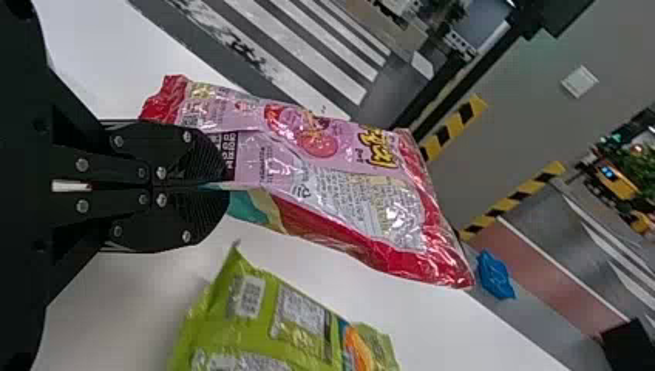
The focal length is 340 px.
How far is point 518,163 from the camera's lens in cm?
204.0

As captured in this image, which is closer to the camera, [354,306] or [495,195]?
[354,306]

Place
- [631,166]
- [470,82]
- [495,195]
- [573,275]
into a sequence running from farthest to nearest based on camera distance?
[631,166], [573,275], [495,195], [470,82]

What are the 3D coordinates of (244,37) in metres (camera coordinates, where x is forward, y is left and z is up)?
(2.592, 0.682, 1.135)

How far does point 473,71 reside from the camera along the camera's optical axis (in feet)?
3.904

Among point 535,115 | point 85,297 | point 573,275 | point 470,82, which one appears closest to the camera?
point 85,297

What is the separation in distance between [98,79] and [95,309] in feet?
0.832

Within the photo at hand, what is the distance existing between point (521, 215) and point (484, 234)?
124.5cm

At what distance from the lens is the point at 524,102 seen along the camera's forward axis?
189.1 centimetres

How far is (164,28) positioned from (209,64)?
33.3 cm

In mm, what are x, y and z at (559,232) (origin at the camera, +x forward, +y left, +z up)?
(4116, -2809, -602)

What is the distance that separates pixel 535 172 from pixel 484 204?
0.360m

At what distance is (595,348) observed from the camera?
2.510 meters

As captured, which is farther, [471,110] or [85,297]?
[471,110]

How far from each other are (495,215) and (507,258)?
0.683 meters

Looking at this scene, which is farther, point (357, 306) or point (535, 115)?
point (535, 115)

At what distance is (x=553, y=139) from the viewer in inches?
75.89

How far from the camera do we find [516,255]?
9.311 ft

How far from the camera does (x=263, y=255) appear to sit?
39.8cm

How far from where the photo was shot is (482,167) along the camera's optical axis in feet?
6.944

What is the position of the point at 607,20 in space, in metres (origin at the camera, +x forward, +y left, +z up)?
(1.640, -1.354, 0.804)

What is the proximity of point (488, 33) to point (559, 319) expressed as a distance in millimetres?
11903

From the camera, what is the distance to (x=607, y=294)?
11.784 ft
